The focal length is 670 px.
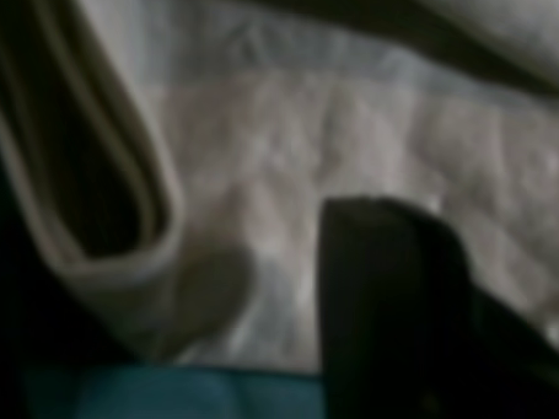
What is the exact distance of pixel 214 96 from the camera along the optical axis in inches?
4.84

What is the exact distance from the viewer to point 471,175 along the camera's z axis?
150 mm

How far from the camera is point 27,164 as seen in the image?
0.327ft

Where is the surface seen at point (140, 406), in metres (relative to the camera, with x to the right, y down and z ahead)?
(-0.025, 0.035, 0.115)

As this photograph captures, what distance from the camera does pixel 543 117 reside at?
160 mm

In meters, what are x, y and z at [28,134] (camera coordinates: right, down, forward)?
(-0.038, -0.011, 0.100)

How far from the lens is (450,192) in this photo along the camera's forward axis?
147 millimetres

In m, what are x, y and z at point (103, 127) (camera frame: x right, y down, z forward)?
(-0.027, -0.012, 0.103)

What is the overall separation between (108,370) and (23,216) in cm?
3.0

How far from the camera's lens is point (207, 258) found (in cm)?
11.2

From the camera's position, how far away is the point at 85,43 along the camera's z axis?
0.333 ft

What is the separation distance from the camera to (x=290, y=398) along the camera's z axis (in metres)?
0.129

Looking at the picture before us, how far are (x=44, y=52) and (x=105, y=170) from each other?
0.76 inches

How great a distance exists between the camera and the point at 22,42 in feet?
0.330
